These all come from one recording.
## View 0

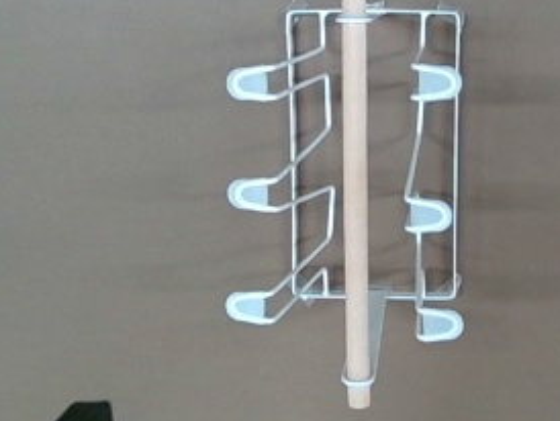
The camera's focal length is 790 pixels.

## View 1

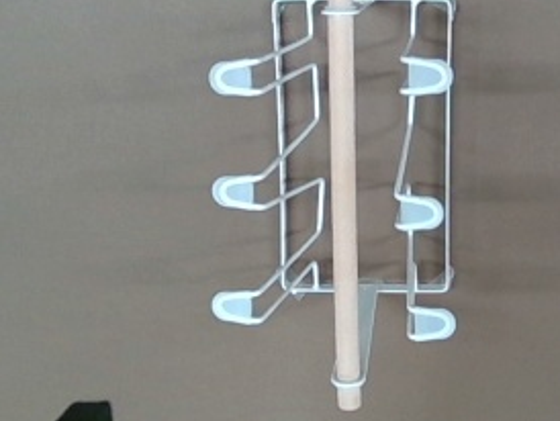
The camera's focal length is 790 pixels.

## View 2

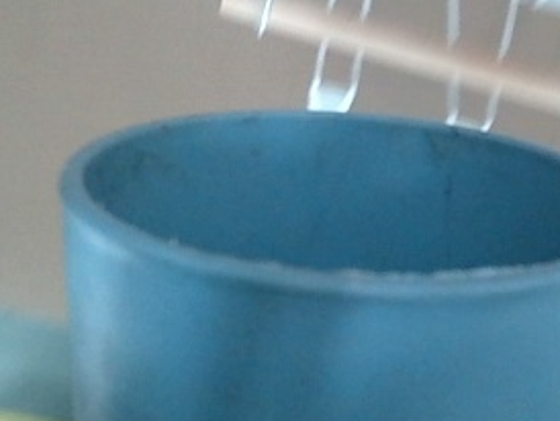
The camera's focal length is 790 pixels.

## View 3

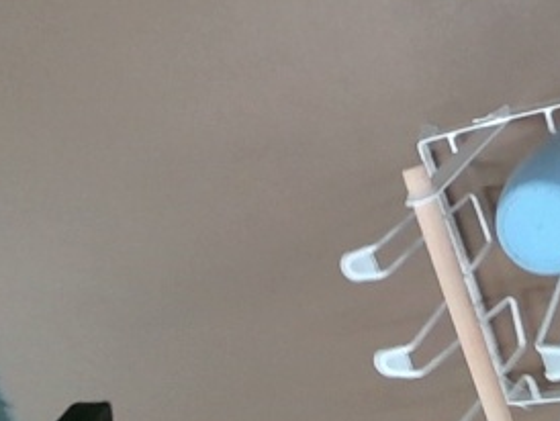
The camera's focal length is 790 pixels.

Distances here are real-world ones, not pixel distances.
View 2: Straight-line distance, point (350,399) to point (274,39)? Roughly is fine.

50 centimeters.

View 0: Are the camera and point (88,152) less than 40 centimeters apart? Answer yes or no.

No.

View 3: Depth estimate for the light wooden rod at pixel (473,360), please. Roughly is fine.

44 centimeters.

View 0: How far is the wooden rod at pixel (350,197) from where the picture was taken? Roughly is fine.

45 centimeters.

